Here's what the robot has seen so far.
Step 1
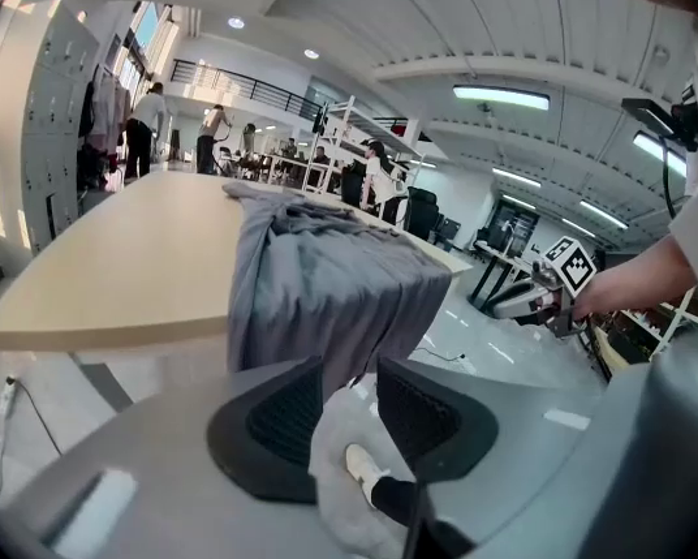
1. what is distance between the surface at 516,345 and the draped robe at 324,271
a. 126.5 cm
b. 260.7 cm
b
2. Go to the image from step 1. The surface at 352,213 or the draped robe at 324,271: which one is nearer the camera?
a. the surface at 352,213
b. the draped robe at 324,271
b
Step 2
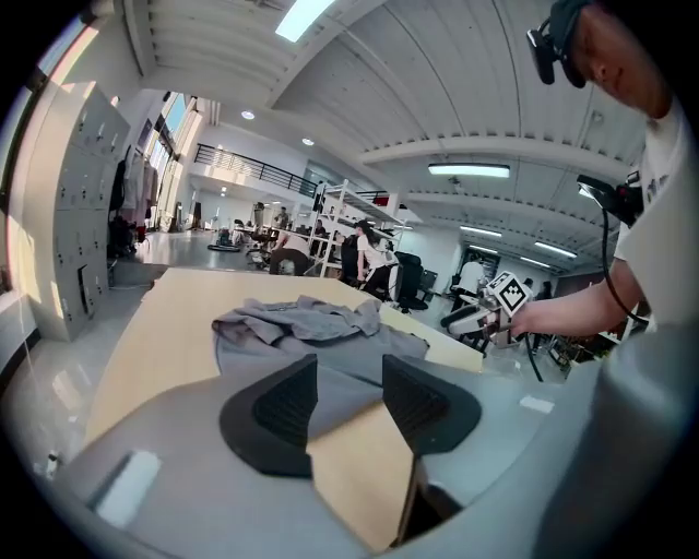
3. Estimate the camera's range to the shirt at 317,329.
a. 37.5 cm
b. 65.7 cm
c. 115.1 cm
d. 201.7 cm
a
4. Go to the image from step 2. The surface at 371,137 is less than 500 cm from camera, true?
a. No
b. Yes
b
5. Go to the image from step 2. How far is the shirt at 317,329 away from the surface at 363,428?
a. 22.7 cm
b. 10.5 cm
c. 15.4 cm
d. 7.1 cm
a
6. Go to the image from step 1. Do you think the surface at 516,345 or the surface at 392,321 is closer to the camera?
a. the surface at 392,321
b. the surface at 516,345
a
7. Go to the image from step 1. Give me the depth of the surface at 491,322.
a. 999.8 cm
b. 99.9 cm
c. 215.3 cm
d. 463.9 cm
c
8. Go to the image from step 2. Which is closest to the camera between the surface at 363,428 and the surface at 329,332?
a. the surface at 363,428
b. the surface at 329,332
a
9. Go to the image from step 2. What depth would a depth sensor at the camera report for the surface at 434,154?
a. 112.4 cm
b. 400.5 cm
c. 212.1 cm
c
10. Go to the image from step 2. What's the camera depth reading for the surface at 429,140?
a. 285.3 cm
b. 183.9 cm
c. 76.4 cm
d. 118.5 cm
b
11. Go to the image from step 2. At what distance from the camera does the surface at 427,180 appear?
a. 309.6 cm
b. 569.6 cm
a
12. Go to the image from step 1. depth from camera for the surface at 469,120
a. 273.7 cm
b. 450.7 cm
a
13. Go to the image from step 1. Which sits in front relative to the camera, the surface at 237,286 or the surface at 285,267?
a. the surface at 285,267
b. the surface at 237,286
b
